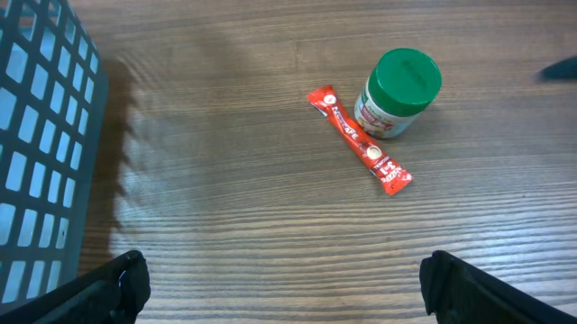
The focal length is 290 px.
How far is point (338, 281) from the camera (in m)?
0.302
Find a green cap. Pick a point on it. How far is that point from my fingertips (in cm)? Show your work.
Where the fingertips would meet: pixel (286, 266), depth ≈ 9.5 cm
Green cap: pixel (406, 80), depth ≈ 28.2 cm
Ahead = object depth - fingertip depth = 28.2 - 9.5 = 18.7 cm
Right of the fingertips ≈ 11.4 cm
Down from the fingertips ≈ -11.4 cm
Straight-line distance = √(ahead² + right² + down²) = √(18.7² + 11.4² + (-11.4)²) = 24.7 cm
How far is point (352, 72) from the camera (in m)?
0.382
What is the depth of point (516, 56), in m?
0.400
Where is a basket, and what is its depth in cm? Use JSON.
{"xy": [52, 76], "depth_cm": 24.2}
